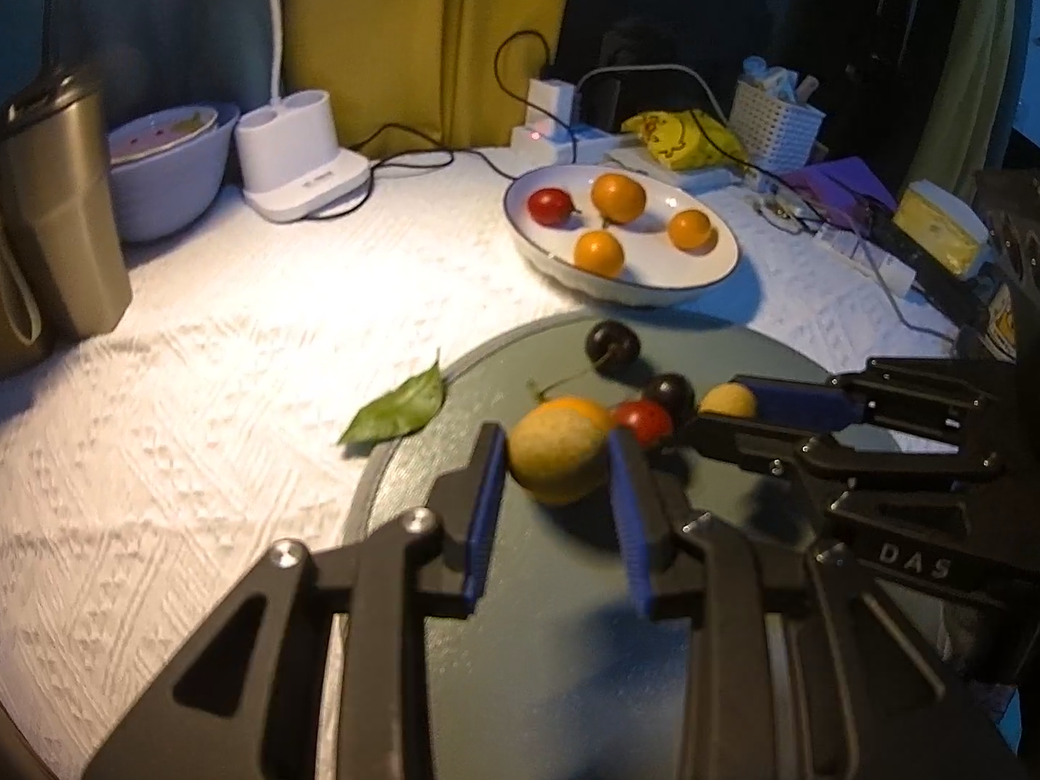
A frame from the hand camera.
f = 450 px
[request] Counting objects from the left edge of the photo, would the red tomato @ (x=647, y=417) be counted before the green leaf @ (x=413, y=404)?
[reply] no
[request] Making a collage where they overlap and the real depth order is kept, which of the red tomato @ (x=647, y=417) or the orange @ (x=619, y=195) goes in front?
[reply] the red tomato
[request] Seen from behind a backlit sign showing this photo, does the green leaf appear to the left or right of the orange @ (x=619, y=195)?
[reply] right
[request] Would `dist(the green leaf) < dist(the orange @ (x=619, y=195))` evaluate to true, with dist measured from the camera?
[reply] yes
